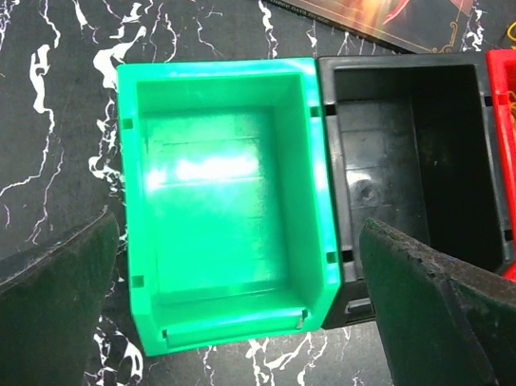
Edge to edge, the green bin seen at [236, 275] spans 12 cm.
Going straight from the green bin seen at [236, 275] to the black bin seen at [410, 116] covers 19 cm.
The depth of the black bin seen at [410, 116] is 34 cm.
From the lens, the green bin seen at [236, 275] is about 31 cm away.
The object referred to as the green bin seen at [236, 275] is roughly 18 cm long.
